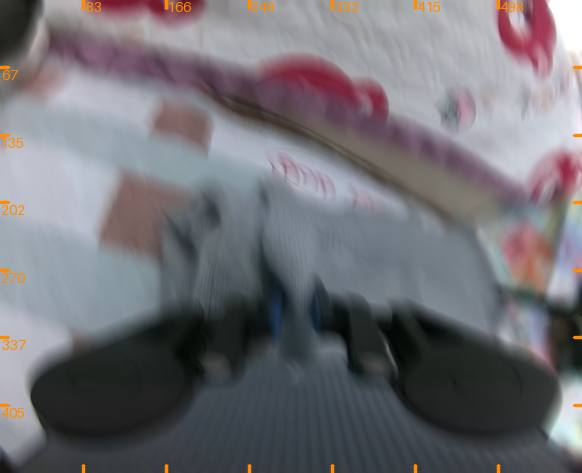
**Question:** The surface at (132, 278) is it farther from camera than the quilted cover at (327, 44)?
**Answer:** no

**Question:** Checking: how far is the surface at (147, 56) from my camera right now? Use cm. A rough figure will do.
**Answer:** 26 centimetres

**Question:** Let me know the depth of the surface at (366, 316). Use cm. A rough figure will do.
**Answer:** 9 centimetres

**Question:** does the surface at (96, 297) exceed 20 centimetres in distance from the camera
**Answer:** no

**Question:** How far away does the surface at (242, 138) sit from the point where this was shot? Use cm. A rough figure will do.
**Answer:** 31 centimetres

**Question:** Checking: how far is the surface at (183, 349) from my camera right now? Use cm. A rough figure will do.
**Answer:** 7 centimetres

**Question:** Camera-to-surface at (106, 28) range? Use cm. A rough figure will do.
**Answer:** 21 centimetres

